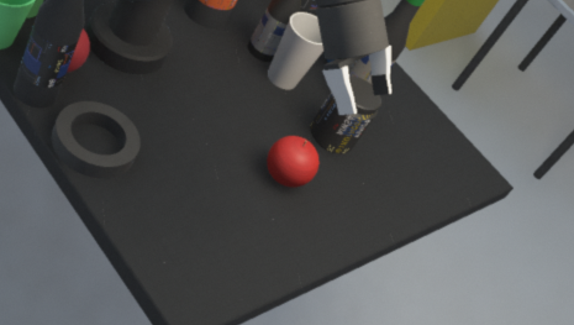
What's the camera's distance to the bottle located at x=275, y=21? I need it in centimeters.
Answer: I'd say 149 centimeters.
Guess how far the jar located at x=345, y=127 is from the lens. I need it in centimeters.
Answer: Roughly 142 centimeters.
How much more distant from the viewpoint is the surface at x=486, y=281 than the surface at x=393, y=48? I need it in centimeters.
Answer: It's 111 centimeters deeper.
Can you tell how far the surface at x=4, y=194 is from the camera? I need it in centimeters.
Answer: Estimated at 207 centimeters.
